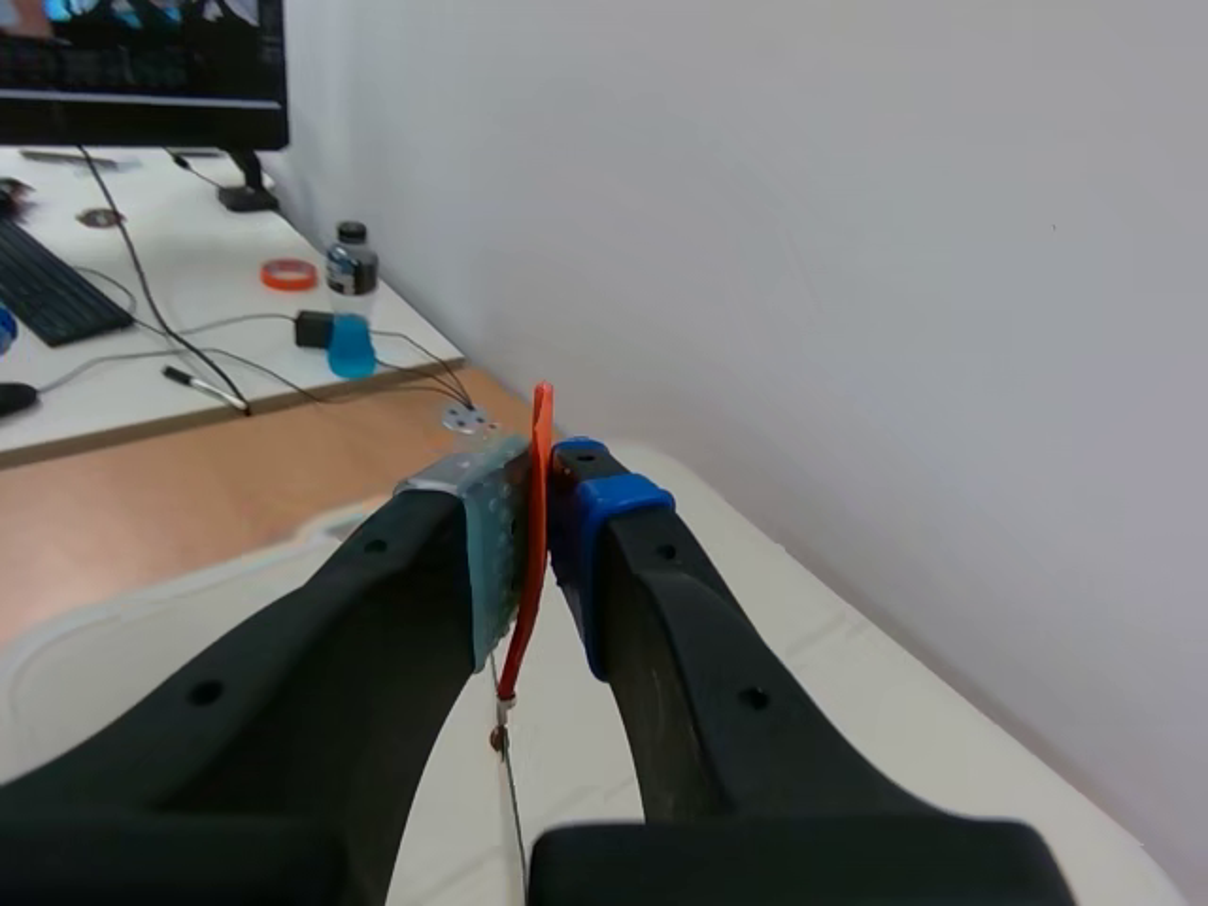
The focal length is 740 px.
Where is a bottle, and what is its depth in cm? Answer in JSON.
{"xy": [350, 255], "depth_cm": 96.3}
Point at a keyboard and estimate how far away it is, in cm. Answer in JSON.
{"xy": [51, 301], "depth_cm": 104.5}
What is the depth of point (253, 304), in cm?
116.2
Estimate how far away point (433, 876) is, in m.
0.376
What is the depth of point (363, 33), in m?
1.138
